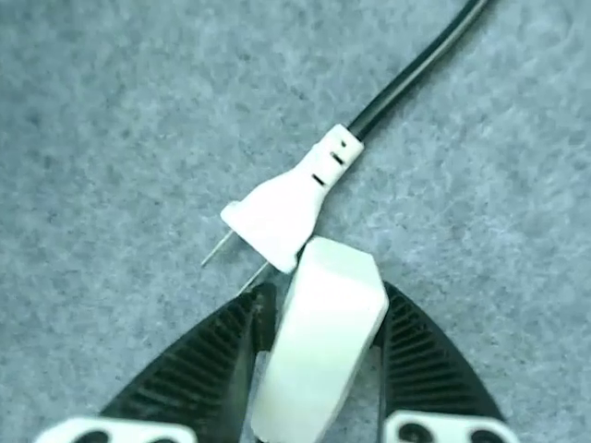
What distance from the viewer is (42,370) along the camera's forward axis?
5.58 inches

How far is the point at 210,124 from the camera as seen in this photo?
0.12 meters

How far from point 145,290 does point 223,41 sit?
0.08 meters

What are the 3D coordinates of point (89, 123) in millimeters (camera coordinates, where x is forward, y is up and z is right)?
(122, 29, -63)

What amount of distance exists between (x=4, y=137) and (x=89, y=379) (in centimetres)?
8.2

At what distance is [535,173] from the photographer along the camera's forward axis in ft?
0.37

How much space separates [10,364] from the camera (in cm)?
14.3

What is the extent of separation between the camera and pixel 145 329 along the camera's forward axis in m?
0.14

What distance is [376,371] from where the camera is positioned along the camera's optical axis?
131 mm

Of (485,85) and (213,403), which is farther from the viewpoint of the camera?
(485,85)

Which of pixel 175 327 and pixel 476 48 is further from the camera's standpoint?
pixel 175 327

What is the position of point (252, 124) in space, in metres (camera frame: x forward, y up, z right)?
(0.118, 0.028, -0.015)

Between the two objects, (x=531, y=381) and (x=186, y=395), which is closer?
(x=186, y=395)

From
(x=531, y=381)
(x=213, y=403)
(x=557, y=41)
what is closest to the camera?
(x=213, y=403)

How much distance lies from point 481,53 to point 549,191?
0.137 ft

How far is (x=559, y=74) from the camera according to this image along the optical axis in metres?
0.11

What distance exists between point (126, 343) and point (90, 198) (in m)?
0.05

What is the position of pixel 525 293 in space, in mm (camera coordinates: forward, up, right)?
(122, -21, 64)

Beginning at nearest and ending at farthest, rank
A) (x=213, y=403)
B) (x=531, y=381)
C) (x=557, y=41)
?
(x=213, y=403)
(x=557, y=41)
(x=531, y=381)

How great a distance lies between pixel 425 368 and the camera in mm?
91

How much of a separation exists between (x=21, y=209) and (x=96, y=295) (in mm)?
35

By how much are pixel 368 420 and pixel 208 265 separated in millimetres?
72

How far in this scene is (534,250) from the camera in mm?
119
